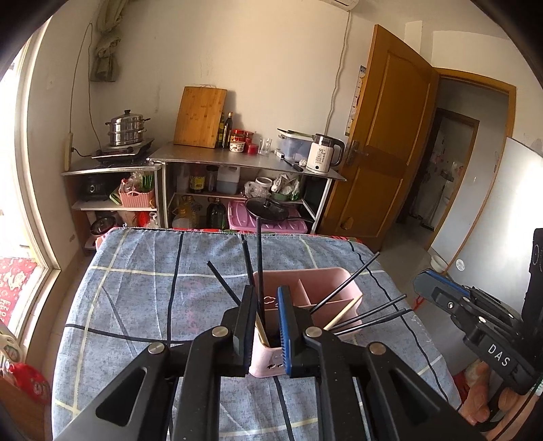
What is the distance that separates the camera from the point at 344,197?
148.6cm

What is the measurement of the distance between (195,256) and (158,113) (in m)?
1.339

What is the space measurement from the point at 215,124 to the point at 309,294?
1.359 m

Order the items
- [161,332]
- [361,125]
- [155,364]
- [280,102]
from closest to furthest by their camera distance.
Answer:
1. [155,364]
2. [161,332]
3. [361,125]
4. [280,102]

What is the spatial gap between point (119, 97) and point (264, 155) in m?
1.237

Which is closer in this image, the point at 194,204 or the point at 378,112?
the point at 378,112

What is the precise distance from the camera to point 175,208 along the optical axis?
1385 millimetres

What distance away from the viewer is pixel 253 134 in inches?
56.09

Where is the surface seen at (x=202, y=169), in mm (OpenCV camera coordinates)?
(-477, -486, 1385)

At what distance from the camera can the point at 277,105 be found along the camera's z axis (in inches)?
52.28

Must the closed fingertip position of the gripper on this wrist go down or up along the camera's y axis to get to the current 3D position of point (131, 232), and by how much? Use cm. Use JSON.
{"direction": "up", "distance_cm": 4.7}

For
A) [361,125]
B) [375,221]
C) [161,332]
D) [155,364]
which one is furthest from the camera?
[375,221]

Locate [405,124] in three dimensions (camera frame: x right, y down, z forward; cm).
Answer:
(106.3, -88.2, 118.8)

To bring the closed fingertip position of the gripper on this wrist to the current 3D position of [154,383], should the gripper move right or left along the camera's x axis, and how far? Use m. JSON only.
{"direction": "left", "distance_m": 0.038}

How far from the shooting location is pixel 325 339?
0.073 metres

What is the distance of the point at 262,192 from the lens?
1.516m

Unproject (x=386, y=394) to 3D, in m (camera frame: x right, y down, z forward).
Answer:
(0.036, 0.048, 0.042)

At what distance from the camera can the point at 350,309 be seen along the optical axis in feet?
0.896

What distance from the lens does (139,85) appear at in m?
0.984

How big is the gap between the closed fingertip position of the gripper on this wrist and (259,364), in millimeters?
183

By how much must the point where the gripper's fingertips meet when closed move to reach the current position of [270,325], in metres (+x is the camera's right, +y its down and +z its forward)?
(0.002, 0.079, 0.122)

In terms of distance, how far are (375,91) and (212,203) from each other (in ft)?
4.907

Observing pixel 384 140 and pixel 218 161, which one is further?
pixel 384 140

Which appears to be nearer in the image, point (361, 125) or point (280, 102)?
point (361, 125)

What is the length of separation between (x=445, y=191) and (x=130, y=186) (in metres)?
4.515

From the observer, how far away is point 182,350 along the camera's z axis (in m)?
0.068

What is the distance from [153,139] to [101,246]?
111.1 cm
